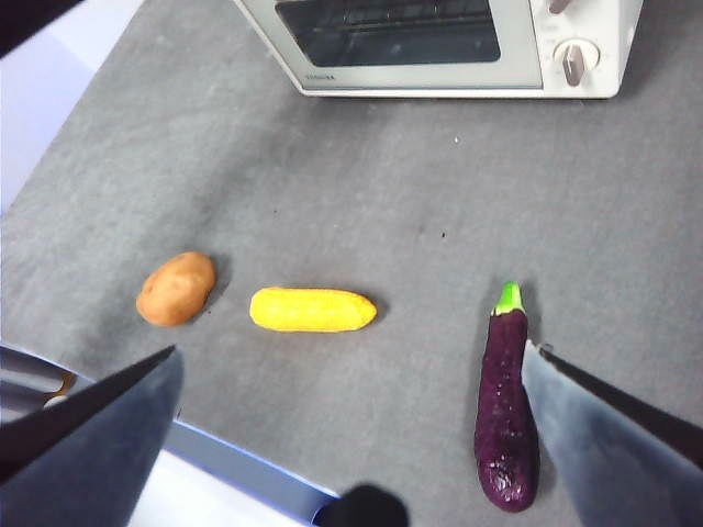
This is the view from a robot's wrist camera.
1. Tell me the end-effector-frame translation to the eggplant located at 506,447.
10.4cm right, 17.7cm down and 16.4cm forward
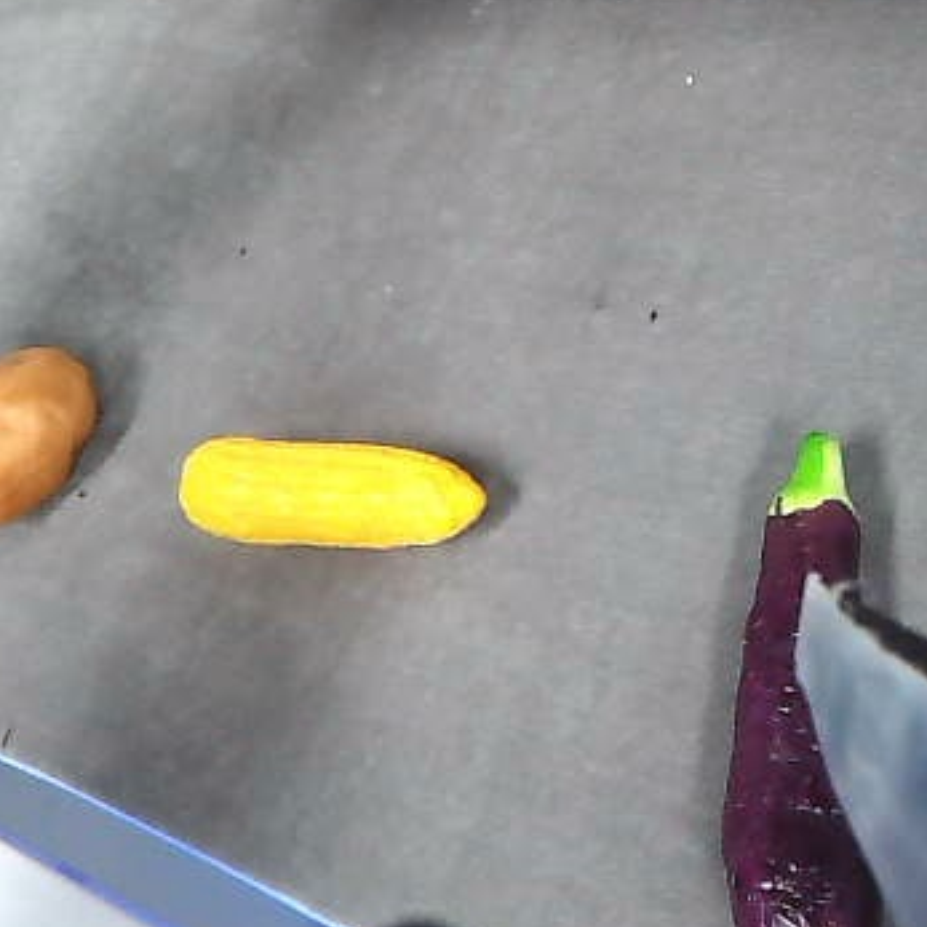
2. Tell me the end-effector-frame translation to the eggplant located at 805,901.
11.2cm right, 18.5cm down and 14.7cm forward
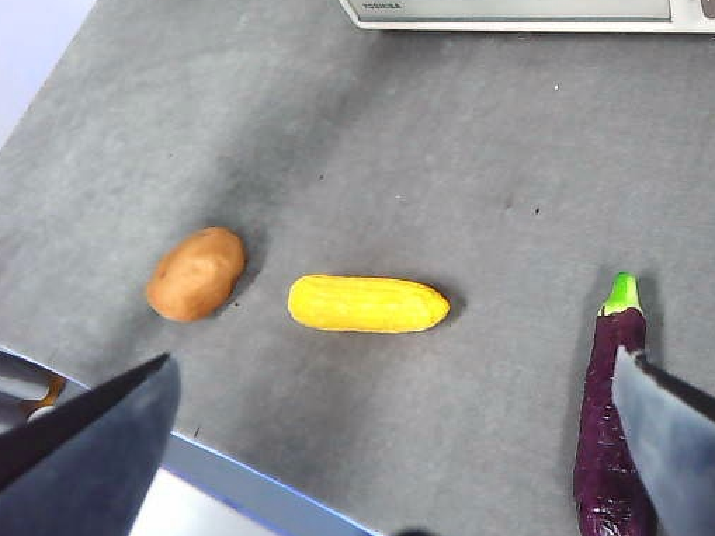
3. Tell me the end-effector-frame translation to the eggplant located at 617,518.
11.3cm right, 18.5cm down and 14.7cm forward
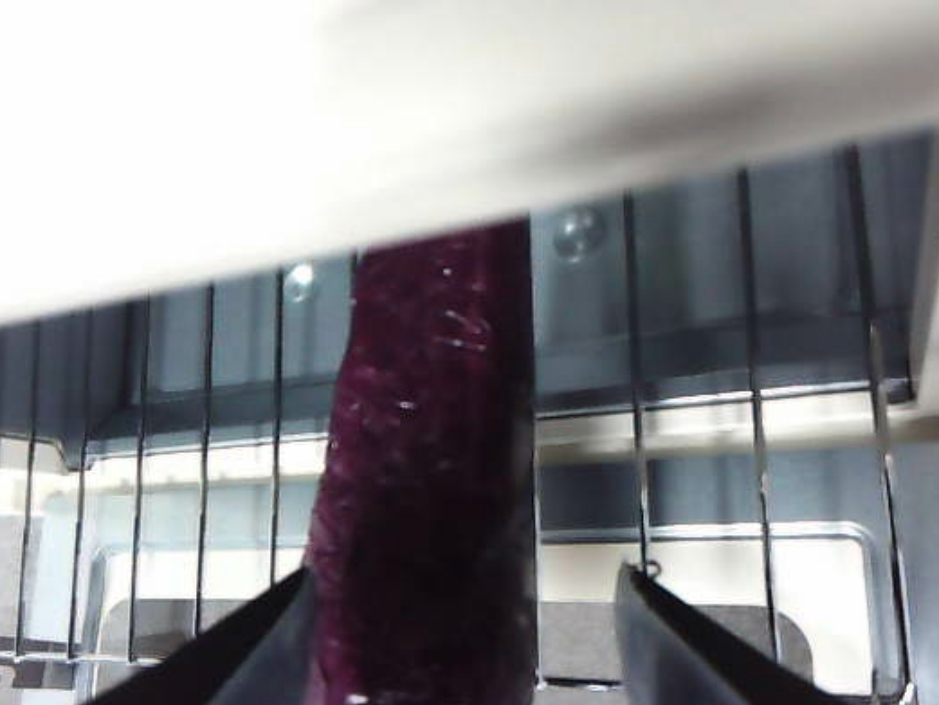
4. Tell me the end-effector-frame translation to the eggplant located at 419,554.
0.8cm left, 0.8cm up and 0.2cm back
